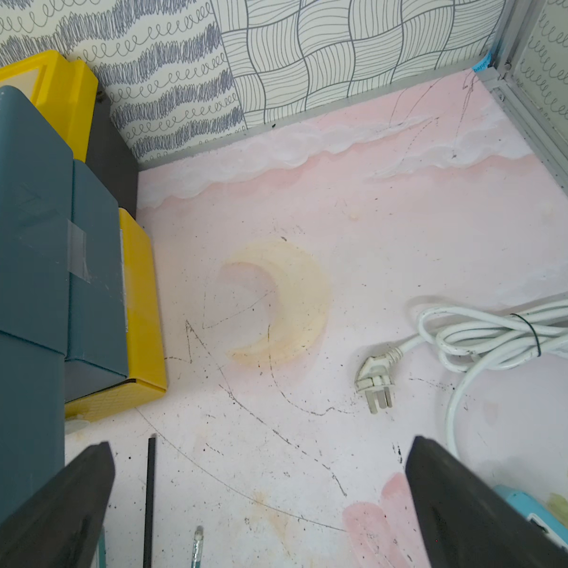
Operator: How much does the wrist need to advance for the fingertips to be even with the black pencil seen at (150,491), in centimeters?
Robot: 13.0 cm
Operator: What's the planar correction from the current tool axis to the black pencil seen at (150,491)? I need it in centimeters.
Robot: Left: 10.7 cm / down: 22.9 cm
